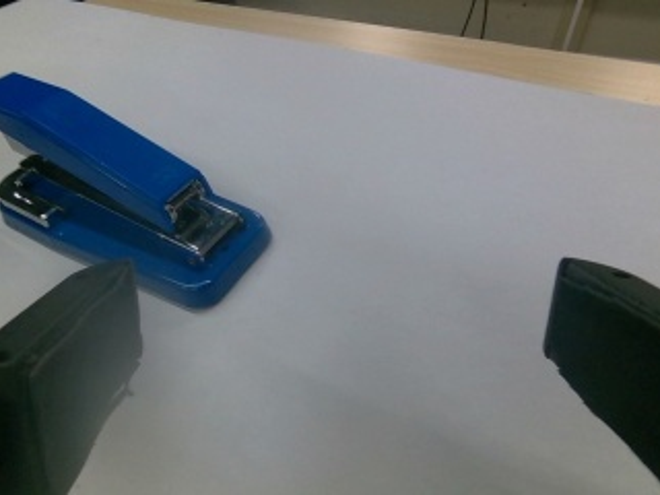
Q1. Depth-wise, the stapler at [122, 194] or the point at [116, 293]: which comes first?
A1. the point at [116, 293]

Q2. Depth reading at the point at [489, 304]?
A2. around 163 millimeters

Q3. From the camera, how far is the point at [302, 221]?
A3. around 198 millimeters

